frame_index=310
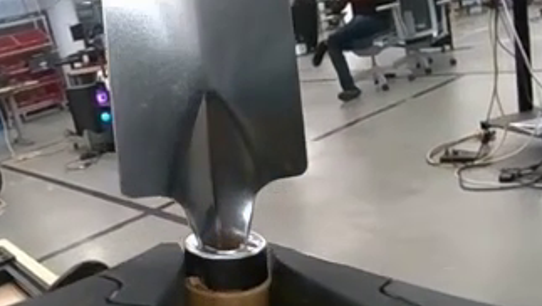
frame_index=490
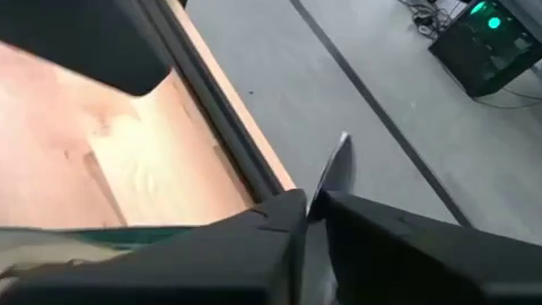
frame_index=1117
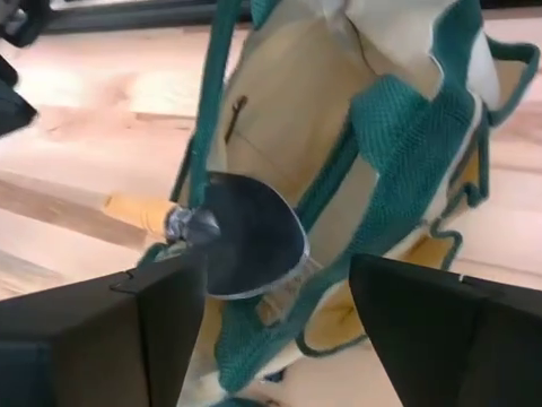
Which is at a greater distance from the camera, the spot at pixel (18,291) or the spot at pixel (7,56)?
The spot at pixel (7,56), I'd say.
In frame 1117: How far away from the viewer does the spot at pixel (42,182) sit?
Roughly 0.38 m.
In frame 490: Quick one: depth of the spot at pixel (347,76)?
It's about 1.93 m away.
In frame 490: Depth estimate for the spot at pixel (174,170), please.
0.28 m from the camera.
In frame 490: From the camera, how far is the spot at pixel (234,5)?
1.84 m or so.
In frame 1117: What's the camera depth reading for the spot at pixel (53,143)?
That's 0.39 m.
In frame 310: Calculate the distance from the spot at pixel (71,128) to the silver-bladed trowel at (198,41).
The distance is about 5.75 m.
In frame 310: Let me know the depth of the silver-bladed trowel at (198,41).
The silver-bladed trowel at (198,41) sits about 0.09 m away.
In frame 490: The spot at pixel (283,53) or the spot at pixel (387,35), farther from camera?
The spot at pixel (387,35), it's more distant.
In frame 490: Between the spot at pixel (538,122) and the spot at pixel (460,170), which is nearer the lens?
That would be the spot at pixel (460,170).
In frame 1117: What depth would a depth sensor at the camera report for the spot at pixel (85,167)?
0.37 m, roughly.
